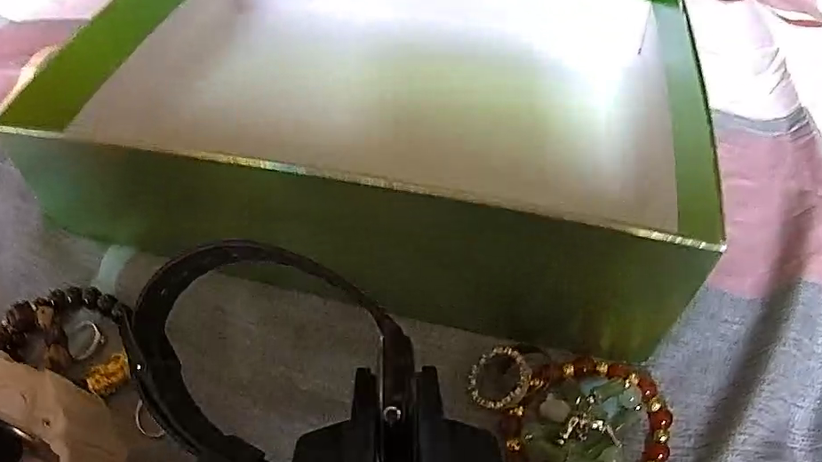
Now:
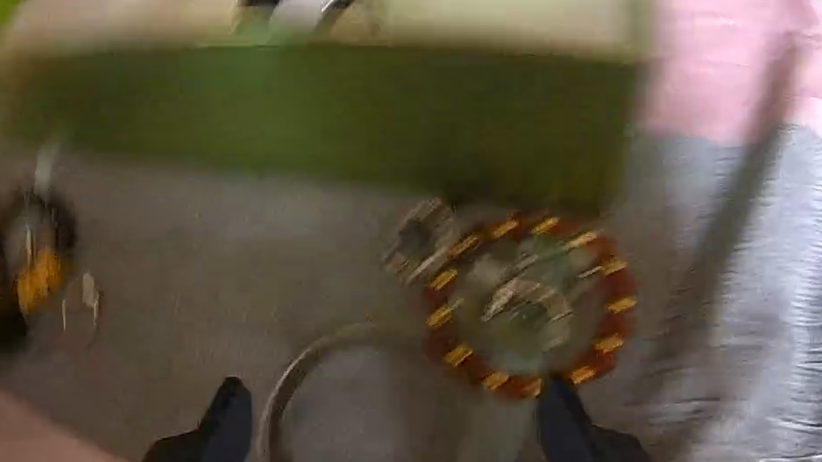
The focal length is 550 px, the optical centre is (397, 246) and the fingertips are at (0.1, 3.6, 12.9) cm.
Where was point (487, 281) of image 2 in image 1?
[554, 417]
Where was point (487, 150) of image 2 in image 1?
[553, 302]
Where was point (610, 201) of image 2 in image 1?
[654, 348]
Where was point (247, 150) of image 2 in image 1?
[327, 279]
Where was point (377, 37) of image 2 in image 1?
[458, 191]
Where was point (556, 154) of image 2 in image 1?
[615, 310]
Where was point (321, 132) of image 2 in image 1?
[398, 270]
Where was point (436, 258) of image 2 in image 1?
[506, 394]
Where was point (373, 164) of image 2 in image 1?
[446, 304]
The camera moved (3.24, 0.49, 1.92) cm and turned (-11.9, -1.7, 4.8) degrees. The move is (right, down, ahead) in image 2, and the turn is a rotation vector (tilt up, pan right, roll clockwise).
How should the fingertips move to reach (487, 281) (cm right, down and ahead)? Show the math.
In image 1: (554, 417)
Lens distortion: too large to triangulate
Depth by eye ≈ 16.1 cm
Right of the camera = (x - centre x) * depth / focal length = (487 - 397) * 16.1 / 550 = 2.6 cm
Down from the camera = (y - centre y) * depth / focal length = (281 - 246) * 16.1 / 550 = 1.0 cm
Offset = (right, down, depth) - fingertips = (2.6, 1.0, 16.1) - (0.1, 3.6, 12.9) = (2.5, -2.6, 3.2) cm
If I closed now, would that point be between the fingertips? no
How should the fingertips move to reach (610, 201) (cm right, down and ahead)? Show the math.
In image 1: (654, 348)
Lens distortion: too large to triangulate
Depth by eye ≈ 15.5 cm
Right of the camera ≈ 6.4 cm
Down from the camera ≈ -1.4 cm
Offset = (right, down, depth) - fingertips = (6.4, -1.4, 15.5) - (0.1, 3.6, 12.9) = (6.3, -5.0, 2.6) cm
If I closed now, would that point be between the fingertips? no
